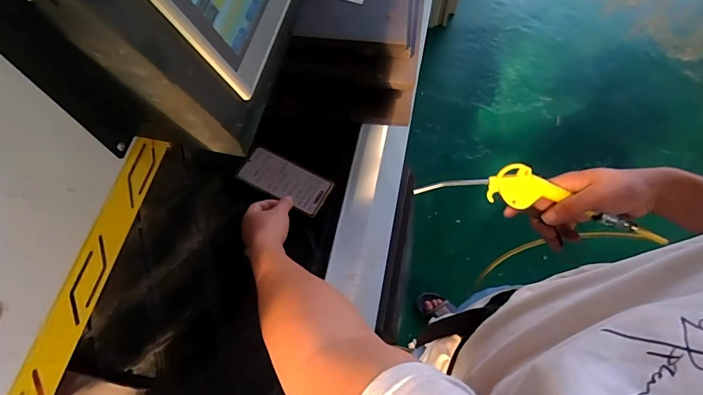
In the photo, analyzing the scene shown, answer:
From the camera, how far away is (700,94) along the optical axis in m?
1.842

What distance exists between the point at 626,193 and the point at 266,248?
1.431 feet

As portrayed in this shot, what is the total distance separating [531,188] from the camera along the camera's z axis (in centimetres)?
47.6

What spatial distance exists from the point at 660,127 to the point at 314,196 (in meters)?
1.899

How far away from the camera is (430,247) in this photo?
4.935 ft

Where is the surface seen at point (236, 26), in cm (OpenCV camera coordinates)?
(-10.2, -15.1, 33.2)

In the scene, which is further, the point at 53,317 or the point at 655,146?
the point at 655,146

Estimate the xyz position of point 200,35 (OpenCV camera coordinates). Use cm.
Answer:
(-11.9, -12.7, 29.5)

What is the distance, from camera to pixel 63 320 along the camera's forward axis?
334 millimetres

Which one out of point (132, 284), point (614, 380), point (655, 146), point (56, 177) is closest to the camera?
point (614, 380)

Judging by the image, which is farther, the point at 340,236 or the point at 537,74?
the point at 537,74

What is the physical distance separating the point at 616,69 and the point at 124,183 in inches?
90.68

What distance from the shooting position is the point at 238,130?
343 millimetres

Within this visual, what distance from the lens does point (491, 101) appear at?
5.992 feet

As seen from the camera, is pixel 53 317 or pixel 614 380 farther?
pixel 53 317

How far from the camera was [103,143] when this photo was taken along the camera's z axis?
0.342 metres

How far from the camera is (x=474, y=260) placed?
4.852 feet

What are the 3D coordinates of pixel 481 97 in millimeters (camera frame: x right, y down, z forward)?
(633, -484, 1822)

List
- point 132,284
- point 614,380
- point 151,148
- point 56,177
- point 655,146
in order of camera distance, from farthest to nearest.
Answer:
point 655,146 → point 132,284 → point 151,148 → point 56,177 → point 614,380

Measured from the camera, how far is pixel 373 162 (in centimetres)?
73.0

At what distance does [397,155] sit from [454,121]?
3.319 feet

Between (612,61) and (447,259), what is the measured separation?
1443 mm

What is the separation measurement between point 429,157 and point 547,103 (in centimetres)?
72.2
